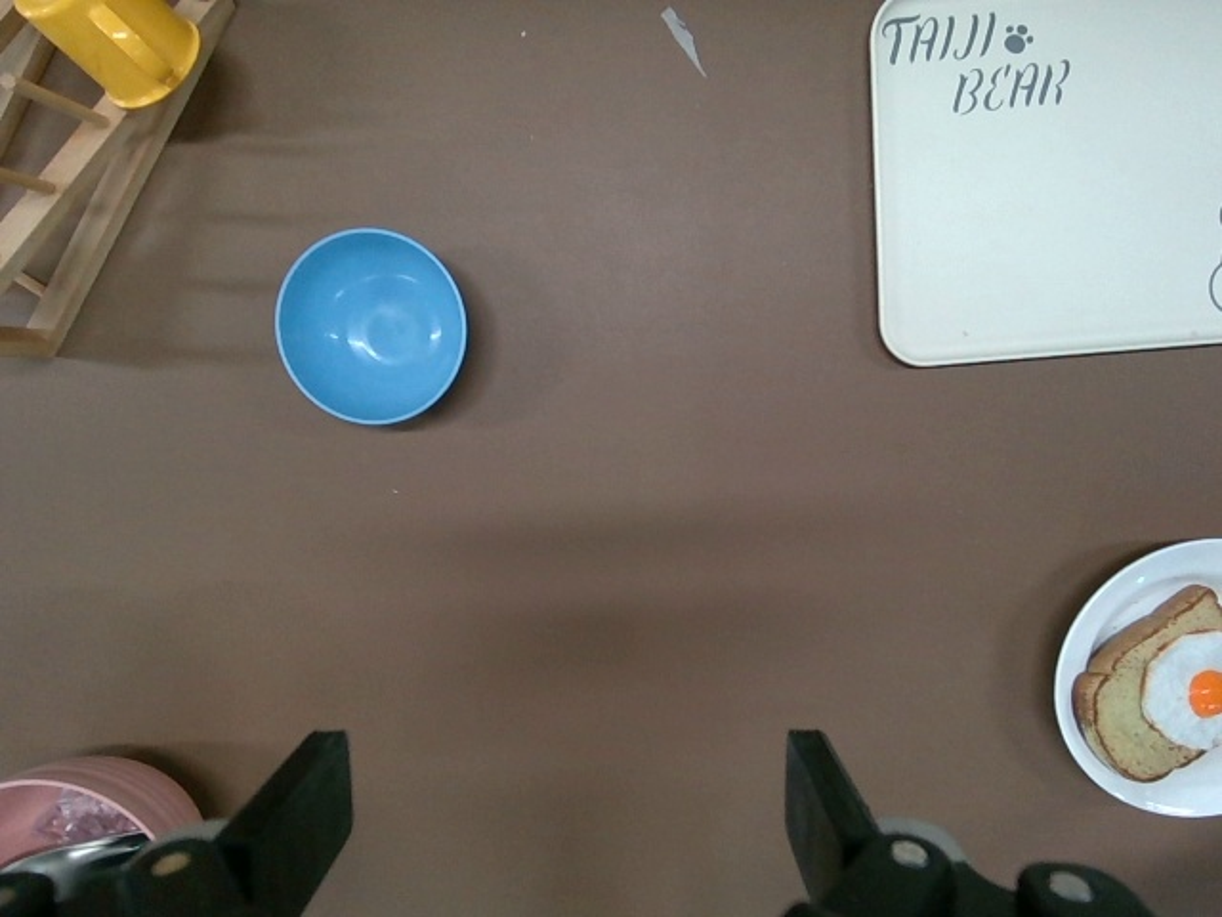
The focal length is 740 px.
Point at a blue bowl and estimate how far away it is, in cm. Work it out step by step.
Location: (371, 316)
Edges: (301, 256), (440, 395)
Span in the image = √((440 - 301)² + (395 - 256)²) = 197 px
Actual span ≈ 13.4 cm
Depth = focal length · actual span / span in the image = 740 · 13.4 / 197 = 50.3 cm
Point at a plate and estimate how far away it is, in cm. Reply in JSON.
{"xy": [1190, 793], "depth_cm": 56.9}
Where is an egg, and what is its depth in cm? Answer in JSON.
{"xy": [1180, 686], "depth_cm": 54.9}
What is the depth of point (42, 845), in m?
0.608
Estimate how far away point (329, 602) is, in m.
0.594
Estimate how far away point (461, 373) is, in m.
0.566
